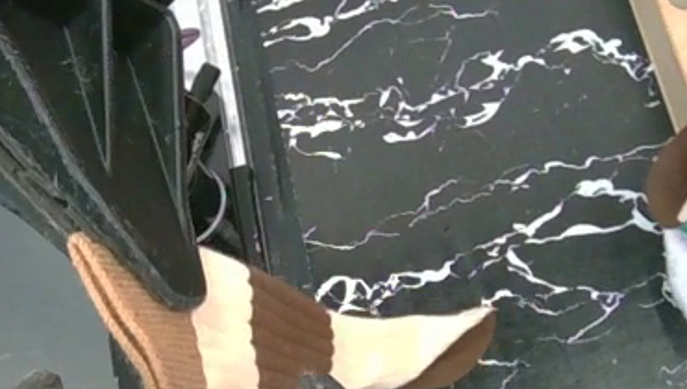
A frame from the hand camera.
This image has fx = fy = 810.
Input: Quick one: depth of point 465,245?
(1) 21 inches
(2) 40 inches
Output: (1) 21 inches
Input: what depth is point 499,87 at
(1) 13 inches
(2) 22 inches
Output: (2) 22 inches
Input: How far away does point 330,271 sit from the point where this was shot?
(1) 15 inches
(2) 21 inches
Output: (2) 21 inches
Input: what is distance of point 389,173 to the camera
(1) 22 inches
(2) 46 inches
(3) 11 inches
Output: (1) 22 inches
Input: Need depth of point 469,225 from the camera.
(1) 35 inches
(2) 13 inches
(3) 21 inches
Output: (3) 21 inches
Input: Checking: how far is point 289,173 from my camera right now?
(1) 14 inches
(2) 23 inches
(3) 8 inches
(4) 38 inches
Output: (2) 23 inches
